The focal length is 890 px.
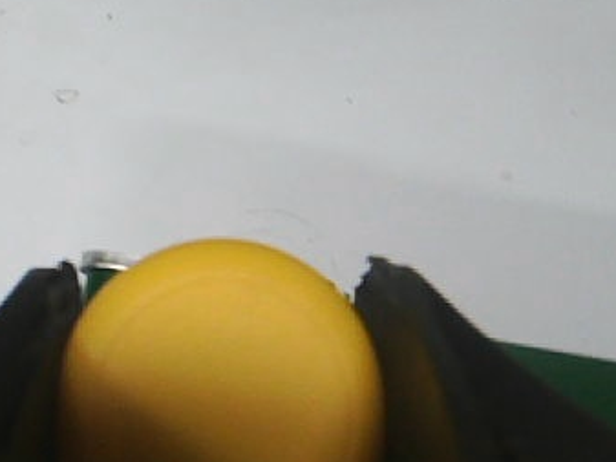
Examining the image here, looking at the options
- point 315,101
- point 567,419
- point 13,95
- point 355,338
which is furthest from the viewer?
point 315,101

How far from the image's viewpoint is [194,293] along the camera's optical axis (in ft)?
0.357

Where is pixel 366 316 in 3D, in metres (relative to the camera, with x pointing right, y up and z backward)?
(0.008, -0.011, -0.123)

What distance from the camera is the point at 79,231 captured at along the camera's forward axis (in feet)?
1.095

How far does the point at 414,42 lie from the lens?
381 mm

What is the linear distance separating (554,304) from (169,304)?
27.4 cm

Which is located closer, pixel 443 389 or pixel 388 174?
pixel 443 389

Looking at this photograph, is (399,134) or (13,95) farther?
(399,134)

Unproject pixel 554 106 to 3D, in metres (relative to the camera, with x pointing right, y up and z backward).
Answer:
(0.102, 0.052, -0.384)

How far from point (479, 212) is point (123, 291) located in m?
0.270

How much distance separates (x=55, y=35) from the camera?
35.3cm

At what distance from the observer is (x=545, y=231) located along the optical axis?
0.367m

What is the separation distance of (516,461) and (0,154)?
11.55 inches

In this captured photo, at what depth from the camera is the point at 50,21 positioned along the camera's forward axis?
35.4 cm

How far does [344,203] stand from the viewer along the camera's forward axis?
0.356m

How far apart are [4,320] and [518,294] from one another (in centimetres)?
28.0

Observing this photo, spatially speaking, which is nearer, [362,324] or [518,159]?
[362,324]

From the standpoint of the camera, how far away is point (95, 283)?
0.872 ft

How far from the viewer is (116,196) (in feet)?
1.115

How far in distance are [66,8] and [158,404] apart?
0.287m

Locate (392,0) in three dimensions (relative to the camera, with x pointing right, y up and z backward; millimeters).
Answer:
(37, 99, -385)

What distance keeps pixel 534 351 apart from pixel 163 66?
178 millimetres

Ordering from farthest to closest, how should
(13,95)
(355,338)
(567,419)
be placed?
(13,95) → (355,338) → (567,419)
